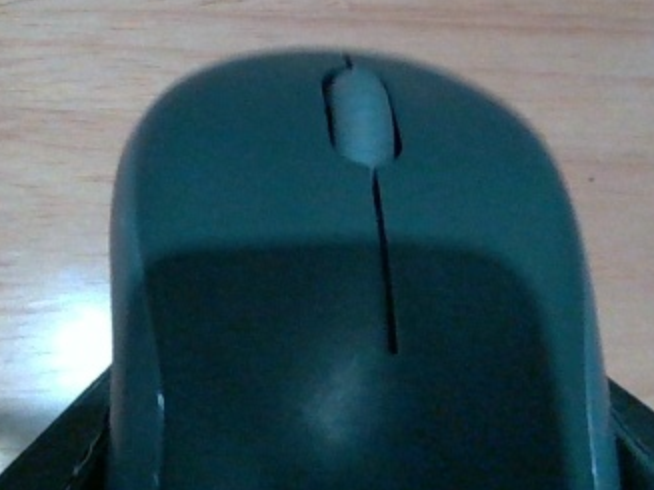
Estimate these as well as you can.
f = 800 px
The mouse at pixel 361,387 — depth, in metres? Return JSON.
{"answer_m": 0.075}
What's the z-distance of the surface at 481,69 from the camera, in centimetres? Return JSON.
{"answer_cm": 14.7}
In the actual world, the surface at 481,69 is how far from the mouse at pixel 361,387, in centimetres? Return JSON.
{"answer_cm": 8.9}
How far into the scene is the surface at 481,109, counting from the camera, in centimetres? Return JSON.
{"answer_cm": 10.0}
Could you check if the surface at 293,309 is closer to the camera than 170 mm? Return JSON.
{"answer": true}
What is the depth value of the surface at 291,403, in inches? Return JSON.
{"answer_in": 2.9}
